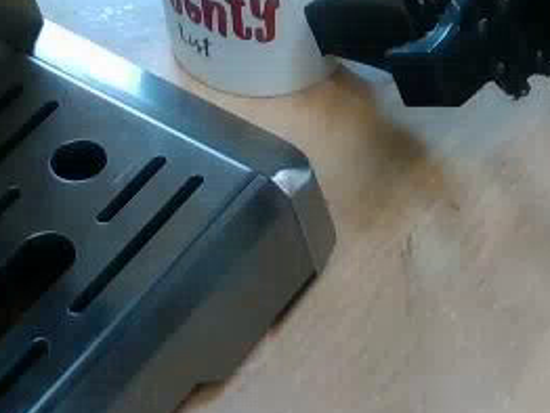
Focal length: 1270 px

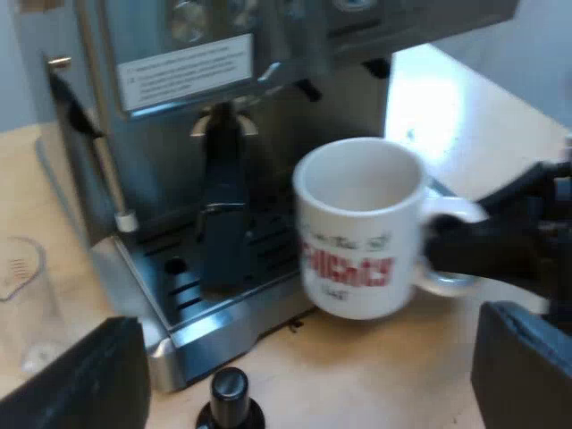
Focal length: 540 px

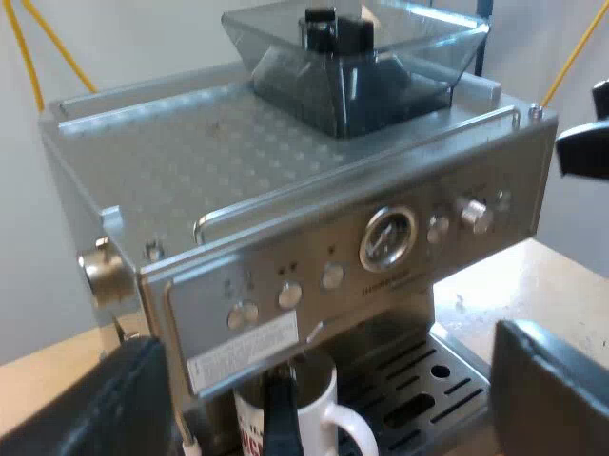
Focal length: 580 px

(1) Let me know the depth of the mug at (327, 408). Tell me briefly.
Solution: Maybe 0.429 m.
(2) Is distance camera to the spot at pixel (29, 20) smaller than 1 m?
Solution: yes
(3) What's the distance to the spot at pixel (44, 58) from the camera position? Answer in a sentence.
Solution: The camera is 0.820 m from the spot at pixel (44, 58).
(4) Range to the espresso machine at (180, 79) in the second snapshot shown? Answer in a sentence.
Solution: That's 0.270 m.
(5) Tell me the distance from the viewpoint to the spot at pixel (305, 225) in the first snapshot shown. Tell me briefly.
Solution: Around 0.443 m.
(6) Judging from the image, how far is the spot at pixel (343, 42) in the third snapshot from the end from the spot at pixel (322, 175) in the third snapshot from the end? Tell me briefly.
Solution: Approximately 0.056 m.
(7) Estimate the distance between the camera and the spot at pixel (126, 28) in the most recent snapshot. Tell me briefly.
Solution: Estimated at 0.837 m.
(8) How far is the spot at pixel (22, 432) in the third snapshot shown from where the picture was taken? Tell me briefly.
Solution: Looks like 0.080 m.
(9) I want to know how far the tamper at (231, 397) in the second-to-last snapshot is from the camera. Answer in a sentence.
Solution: The camera is 0.340 m from the tamper at (231, 397) in the second-to-last snapshot.
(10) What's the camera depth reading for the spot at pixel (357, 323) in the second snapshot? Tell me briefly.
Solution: 0.470 m.
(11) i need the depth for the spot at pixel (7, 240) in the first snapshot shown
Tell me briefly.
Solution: About 0.419 m from the camera.
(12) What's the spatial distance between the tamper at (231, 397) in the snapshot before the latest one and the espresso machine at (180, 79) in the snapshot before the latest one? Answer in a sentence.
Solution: The distance is about 0.193 m.
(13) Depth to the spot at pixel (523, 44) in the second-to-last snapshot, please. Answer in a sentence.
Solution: I'd estimate 1.390 m.
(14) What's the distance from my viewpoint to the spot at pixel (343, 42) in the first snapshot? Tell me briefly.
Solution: Somewhere near 0.481 m.
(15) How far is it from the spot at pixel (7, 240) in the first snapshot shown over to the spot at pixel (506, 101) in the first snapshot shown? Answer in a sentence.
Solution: I get 0.221 m.
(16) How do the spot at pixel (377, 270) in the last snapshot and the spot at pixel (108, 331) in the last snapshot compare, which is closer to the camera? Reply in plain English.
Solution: The spot at pixel (377, 270) in the last snapshot, it seems.
